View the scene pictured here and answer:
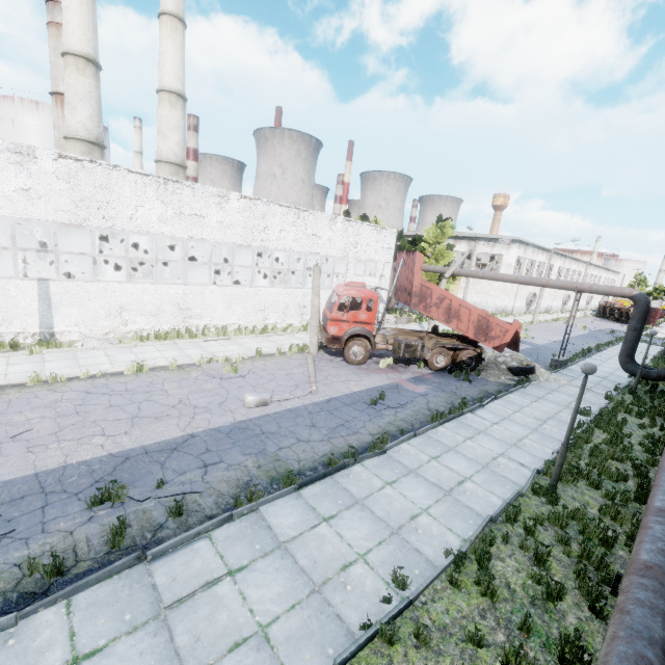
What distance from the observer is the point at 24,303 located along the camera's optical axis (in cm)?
1398

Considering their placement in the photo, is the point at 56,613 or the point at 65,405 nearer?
the point at 56,613

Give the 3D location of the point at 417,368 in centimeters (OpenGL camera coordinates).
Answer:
(443, -188, -1741)

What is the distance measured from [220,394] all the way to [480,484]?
8.52m

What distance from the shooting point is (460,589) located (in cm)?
553

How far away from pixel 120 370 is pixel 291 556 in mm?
10227

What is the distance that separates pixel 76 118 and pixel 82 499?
1333 inches

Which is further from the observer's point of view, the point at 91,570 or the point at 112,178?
the point at 112,178

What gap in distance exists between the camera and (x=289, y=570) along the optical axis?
218 inches

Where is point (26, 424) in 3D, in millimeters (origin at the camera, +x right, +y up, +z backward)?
(-7895, -2372, -8578)

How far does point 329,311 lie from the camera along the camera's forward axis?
53.1 ft

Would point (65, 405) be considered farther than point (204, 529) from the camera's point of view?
Yes

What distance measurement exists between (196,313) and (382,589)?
1671 centimetres

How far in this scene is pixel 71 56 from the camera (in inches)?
1046

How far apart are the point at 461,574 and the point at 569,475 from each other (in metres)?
4.93

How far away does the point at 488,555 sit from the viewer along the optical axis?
6102 mm

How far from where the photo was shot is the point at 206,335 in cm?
1839

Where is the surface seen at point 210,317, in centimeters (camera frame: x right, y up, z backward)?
(-712, 88, -1939)

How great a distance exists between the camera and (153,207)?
16.2m

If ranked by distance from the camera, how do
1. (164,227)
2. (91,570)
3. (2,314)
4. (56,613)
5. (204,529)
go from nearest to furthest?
1. (56,613)
2. (91,570)
3. (204,529)
4. (2,314)
5. (164,227)

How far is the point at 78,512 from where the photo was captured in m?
6.18

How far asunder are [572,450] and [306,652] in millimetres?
9962

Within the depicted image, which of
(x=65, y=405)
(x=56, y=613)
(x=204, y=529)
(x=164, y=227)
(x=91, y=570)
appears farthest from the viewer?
(x=164, y=227)
